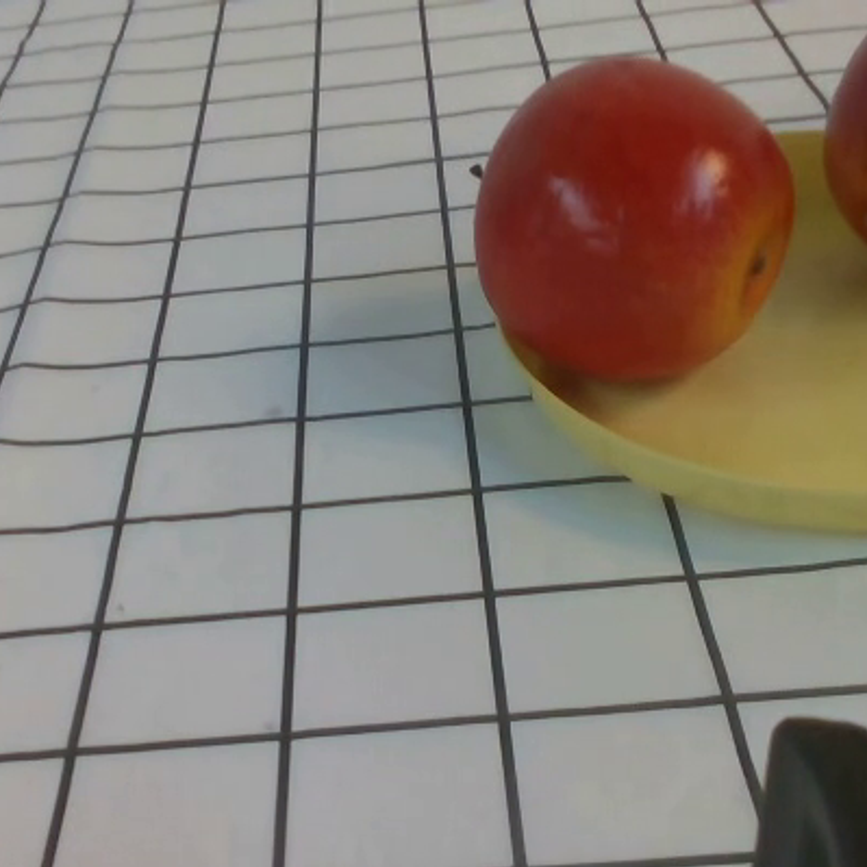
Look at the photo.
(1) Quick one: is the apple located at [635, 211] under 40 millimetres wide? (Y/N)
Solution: N
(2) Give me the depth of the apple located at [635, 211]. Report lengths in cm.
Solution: about 31.9 centimetres
